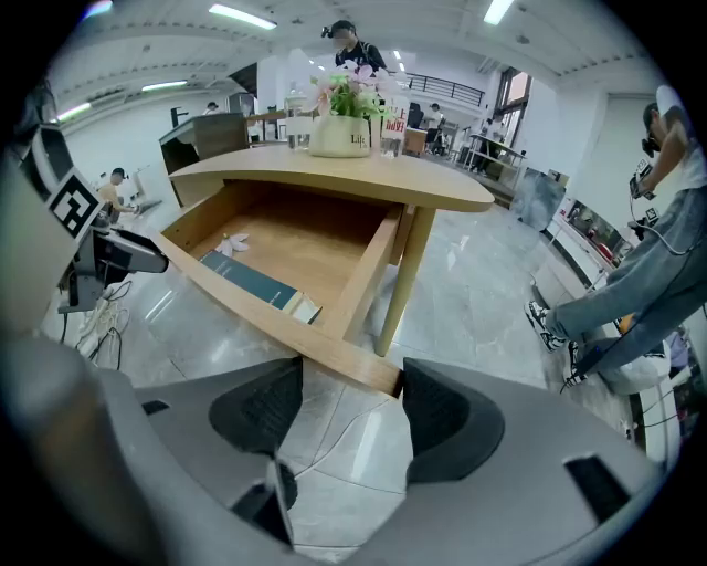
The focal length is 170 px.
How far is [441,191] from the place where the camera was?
161mm

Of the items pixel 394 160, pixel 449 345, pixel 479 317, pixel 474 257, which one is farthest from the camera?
pixel 474 257

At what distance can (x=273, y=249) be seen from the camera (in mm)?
237

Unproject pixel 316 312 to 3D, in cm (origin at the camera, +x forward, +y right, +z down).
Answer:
(16.9, -3.9, 3.4)

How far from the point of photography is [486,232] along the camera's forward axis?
1.197 m

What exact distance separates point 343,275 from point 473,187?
282 millimetres

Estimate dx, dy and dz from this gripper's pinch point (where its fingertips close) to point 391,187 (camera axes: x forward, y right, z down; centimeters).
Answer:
(4.3, 4.4, -14.4)

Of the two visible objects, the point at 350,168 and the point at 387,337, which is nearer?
the point at 350,168

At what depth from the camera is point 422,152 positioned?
7.693 feet

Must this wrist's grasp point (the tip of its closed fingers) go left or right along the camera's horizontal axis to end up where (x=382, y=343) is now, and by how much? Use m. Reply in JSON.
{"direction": "right", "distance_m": 0.085}

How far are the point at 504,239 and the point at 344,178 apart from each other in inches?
68.19

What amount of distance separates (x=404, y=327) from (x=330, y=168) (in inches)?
20.21

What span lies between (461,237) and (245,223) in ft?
4.187

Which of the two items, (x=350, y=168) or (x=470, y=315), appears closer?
(x=350, y=168)

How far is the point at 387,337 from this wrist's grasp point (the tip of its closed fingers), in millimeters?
332

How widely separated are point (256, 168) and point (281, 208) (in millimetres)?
126

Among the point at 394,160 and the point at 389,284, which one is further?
the point at 389,284

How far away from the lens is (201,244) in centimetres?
24.1

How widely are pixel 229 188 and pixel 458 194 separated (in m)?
0.399

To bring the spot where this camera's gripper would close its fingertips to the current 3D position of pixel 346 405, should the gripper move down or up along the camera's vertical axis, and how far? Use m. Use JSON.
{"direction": "down", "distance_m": 0.276}

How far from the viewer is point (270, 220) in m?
0.287

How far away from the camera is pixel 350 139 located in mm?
250

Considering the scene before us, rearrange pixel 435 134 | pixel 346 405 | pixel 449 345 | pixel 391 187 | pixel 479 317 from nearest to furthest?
pixel 391 187, pixel 346 405, pixel 449 345, pixel 479 317, pixel 435 134

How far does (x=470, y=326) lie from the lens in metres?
0.564

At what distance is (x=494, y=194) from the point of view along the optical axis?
2228 mm

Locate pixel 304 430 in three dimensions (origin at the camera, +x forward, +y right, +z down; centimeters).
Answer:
(32.1, -12.3, 37.8)

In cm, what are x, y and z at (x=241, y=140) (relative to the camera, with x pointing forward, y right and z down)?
(97.0, -92.3, -113.9)
